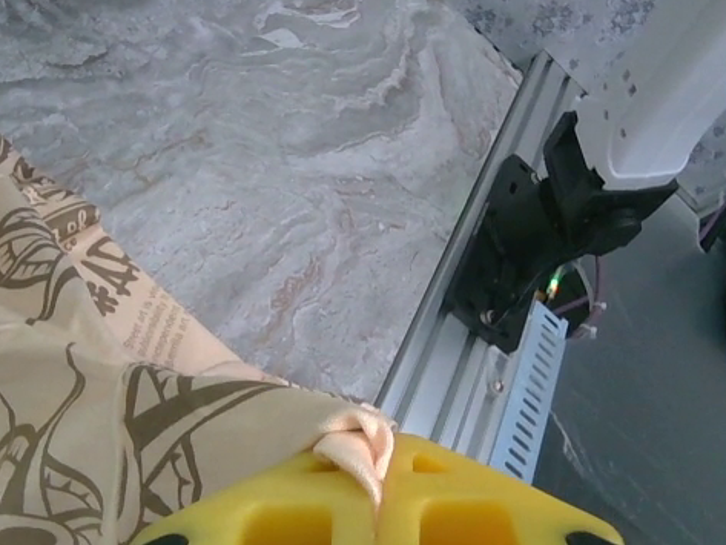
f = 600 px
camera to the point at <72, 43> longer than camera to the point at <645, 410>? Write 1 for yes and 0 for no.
0
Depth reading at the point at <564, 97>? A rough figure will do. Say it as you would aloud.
sixty-eight centimetres
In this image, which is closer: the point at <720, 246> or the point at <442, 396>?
the point at <442, 396>
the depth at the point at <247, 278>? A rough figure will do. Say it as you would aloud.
thirty-seven centimetres
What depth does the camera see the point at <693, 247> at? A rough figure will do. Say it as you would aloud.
seventy centimetres
